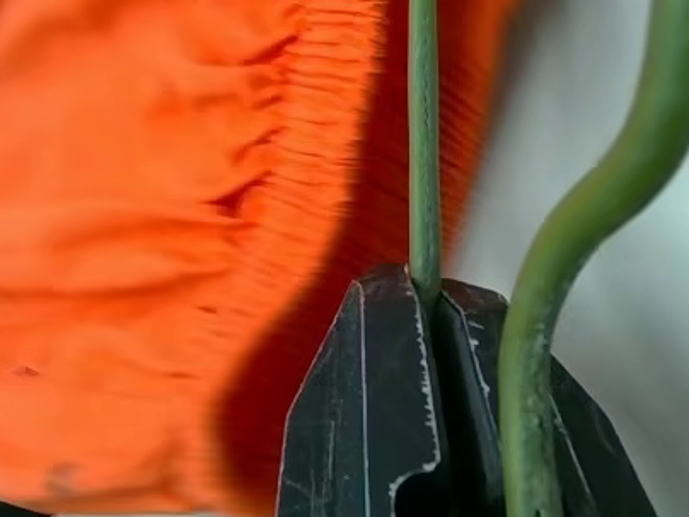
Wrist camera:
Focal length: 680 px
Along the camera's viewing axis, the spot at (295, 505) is 2.4 in out.
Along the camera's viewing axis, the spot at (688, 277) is 4.6 in out.
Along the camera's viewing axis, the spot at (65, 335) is 6.9 in out.
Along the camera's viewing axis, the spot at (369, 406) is 2.5 in out.
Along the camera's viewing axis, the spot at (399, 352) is 2.7 in out.
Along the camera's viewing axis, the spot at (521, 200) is 5.0 in out.
